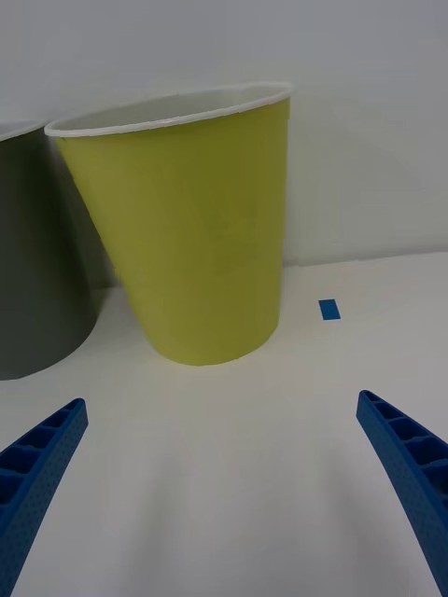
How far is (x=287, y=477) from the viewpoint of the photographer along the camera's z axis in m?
0.268

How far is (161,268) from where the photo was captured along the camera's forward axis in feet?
1.007

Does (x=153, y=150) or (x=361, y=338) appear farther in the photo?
(x=361, y=338)

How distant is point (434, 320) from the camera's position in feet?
1.252

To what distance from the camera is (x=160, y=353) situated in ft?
1.297

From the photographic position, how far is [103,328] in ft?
1.474

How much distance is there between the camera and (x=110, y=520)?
0.851ft

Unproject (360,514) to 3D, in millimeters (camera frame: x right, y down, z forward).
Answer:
(92, 143, 240)

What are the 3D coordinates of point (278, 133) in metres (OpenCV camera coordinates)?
(0.042, -0.125, 0.275)

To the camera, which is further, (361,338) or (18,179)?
(361,338)

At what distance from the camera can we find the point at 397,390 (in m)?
0.317

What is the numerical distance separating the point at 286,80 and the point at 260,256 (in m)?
0.200

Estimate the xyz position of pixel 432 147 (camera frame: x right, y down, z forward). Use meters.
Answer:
(0.245, -0.177, 0.423)

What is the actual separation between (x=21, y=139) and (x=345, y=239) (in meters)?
0.386

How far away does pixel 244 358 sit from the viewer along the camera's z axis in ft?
1.232

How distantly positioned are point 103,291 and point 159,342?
184 millimetres

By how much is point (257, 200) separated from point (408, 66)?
247mm

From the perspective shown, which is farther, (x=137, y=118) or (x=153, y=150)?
(x=137, y=118)

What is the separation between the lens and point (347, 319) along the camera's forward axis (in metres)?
0.403

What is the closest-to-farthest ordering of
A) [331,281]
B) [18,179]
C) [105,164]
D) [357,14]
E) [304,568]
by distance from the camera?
1. [304,568]
2. [105,164]
3. [18,179]
4. [357,14]
5. [331,281]

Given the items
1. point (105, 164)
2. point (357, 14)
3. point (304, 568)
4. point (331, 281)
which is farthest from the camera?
point (331, 281)

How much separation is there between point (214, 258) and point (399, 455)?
21.7cm

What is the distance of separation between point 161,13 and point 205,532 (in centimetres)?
44.5
